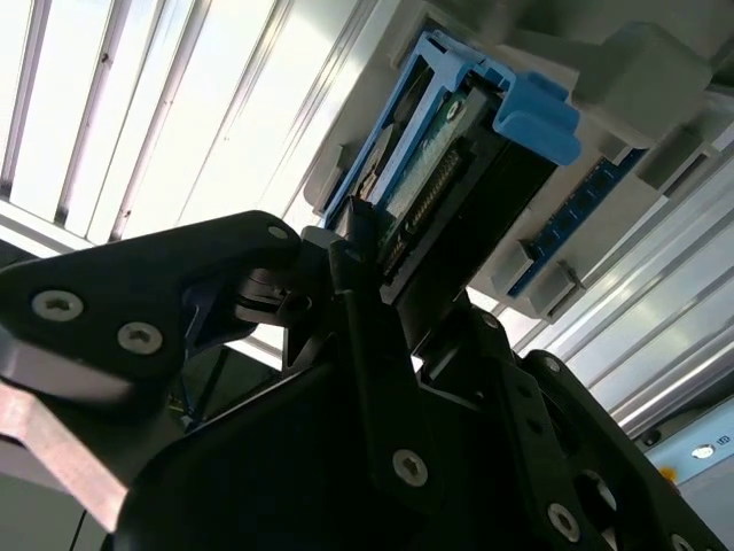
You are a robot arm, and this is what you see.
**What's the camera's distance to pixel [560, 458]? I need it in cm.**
I'd say 8.1 cm.

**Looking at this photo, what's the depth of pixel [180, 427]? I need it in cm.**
7.0 cm or so.

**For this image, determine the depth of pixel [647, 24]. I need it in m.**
It's 0.133 m away.

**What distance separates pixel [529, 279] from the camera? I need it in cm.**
30.5 cm or so.

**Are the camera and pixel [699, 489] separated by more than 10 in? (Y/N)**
Y

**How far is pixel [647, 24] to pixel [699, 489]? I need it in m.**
approx 0.446 m

